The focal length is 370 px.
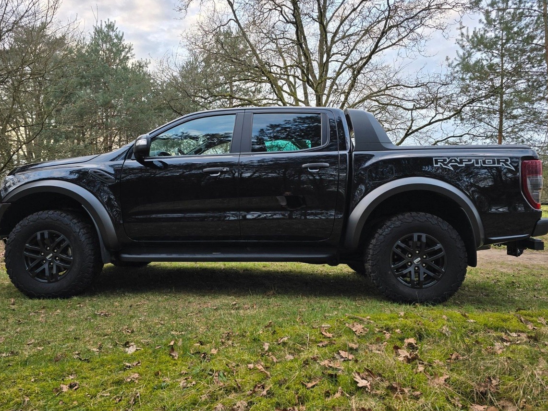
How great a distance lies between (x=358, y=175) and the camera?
3.60 metres

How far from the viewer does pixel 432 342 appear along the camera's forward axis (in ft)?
8.12

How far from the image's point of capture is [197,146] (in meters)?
3.92

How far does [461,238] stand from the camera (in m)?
3.52

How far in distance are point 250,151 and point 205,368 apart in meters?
2.20

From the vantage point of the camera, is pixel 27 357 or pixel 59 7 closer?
pixel 27 357

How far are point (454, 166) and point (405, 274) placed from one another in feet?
3.62

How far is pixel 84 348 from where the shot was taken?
98.6 inches

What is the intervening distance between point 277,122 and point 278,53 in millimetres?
10612

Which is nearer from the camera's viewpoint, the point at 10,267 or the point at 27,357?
the point at 27,357

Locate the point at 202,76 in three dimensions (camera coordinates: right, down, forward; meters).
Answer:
(-2.63, -4.77, 13.76)

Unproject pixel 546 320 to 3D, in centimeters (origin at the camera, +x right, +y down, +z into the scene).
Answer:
(215, 90, 298)

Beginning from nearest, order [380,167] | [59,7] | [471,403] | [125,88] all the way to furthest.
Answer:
[471,403], [380,167], [59,7], [125,88]

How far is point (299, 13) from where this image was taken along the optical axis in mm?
13130

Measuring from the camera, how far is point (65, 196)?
3.96 metres

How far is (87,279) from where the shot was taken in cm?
372

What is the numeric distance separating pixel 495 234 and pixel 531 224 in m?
0.31

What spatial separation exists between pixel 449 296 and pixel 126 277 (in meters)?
3.81

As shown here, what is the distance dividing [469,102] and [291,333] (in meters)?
12.5

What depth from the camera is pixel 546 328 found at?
2.71m

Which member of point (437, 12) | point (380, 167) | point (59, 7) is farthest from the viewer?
point (437, 12)

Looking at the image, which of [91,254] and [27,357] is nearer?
[27,357]

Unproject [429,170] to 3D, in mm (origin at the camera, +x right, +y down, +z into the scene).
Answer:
(1443, -329, 3500)
